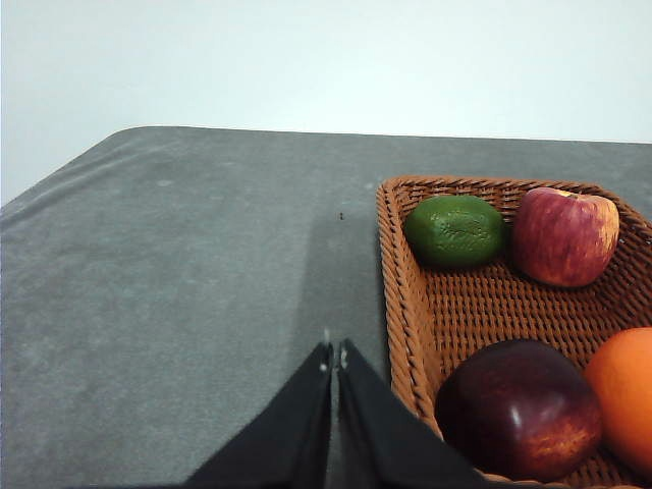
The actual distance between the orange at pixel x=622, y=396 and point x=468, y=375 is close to 6.8 centimetres.
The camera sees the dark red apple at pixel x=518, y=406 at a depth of 19.0 centimetres.
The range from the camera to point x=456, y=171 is 60.0 centimetres.
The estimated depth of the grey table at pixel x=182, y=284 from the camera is 36.7 centimetres.
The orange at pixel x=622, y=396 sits 20.7 centimetres from the camera.
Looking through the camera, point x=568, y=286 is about 33.9 centimetres away.
